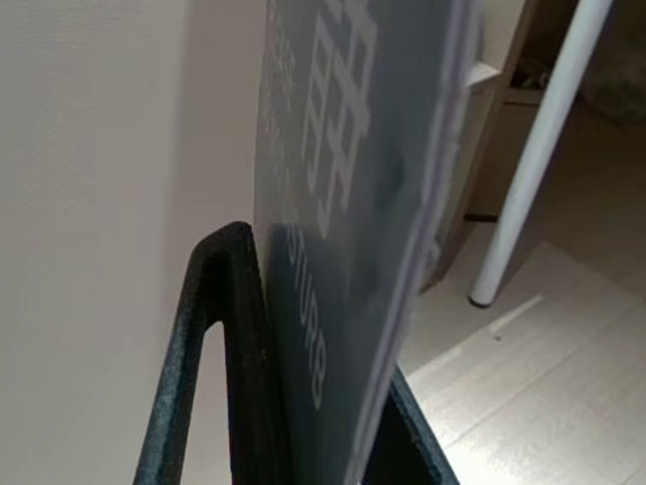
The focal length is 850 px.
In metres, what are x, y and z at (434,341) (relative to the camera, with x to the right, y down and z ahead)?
(0.174, 0.165, 1.447)

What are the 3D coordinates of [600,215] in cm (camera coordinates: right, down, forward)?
(53.3, -4.8, 179.8)

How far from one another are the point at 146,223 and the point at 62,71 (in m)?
0.148

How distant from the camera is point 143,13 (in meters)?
0.494

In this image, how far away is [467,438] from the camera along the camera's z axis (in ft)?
4.270

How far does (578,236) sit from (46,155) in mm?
1388

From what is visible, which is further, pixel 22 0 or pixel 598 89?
pixel 598 89

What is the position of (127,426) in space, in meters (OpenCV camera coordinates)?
(-0.170, 0.160, 0.718)

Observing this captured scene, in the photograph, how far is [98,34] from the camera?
0.481 meters

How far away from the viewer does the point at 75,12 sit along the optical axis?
0.462 m

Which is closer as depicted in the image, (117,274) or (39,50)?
(39,50)

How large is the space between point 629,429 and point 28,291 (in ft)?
3.550

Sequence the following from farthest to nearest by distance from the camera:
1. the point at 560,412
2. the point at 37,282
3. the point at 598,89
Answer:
the point at 598,89, the point at 560,412, the point at 37,282

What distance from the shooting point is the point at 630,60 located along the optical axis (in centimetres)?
204.7

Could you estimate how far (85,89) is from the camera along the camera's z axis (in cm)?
49.7

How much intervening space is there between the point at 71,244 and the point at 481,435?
899 mm

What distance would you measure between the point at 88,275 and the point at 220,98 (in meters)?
0.153

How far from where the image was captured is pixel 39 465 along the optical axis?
2.183ft

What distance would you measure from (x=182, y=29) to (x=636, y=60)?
172.4 cm

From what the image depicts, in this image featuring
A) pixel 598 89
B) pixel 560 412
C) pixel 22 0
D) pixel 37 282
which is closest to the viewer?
pixel 22 0

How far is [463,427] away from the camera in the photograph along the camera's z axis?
1314 millimetres

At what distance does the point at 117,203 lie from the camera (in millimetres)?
565
